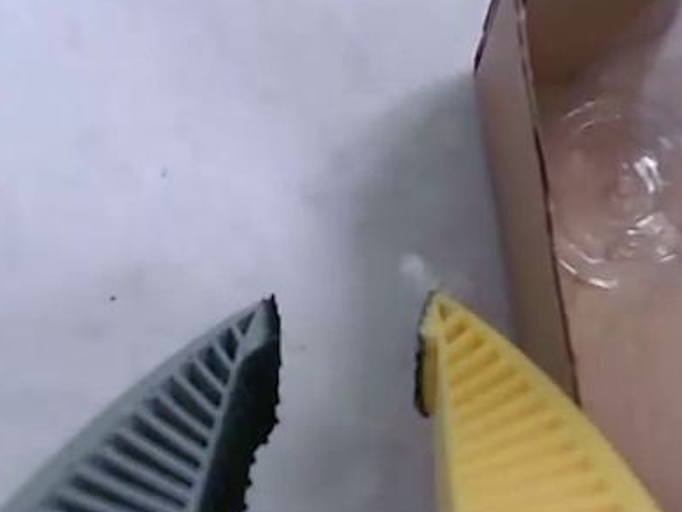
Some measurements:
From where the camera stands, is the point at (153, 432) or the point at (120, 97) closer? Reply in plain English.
The nearer one is the point at (153, 432).
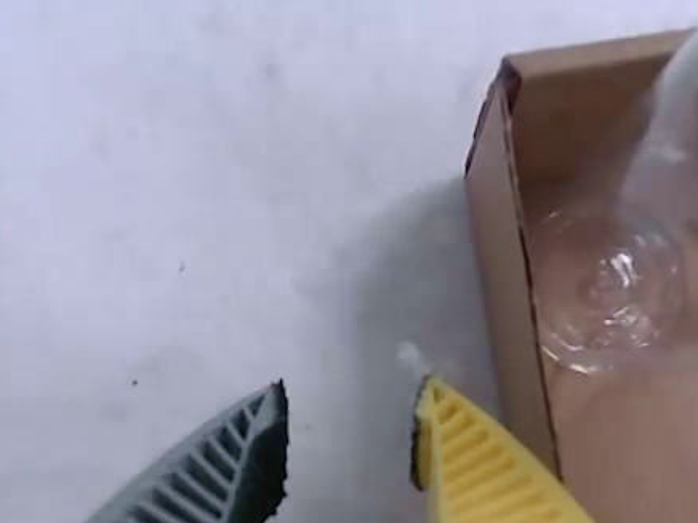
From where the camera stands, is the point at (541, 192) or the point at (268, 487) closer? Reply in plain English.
The nearer one is the point at (268, 487).
